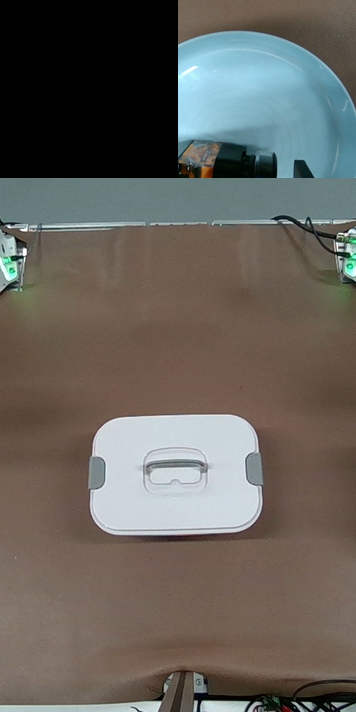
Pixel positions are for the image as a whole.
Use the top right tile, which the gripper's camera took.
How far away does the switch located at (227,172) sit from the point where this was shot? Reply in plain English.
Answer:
I'd estimate 137 mm.
